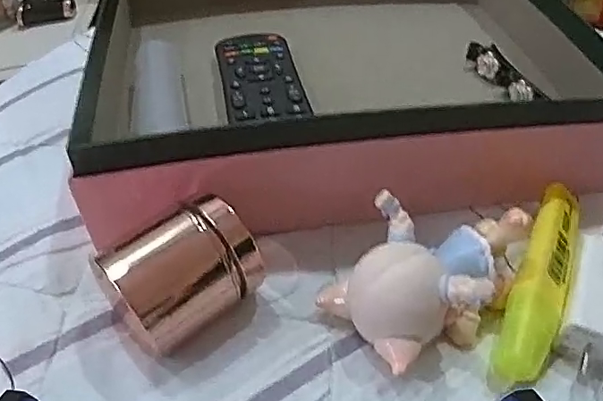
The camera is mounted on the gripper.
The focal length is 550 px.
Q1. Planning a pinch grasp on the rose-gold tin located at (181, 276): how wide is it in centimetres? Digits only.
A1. 5

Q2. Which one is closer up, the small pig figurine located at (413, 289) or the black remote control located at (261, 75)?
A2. small pig figurine

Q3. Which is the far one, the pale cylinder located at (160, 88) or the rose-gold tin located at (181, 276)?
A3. pale cylinder

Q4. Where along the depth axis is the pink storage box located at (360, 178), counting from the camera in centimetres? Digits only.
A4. 23

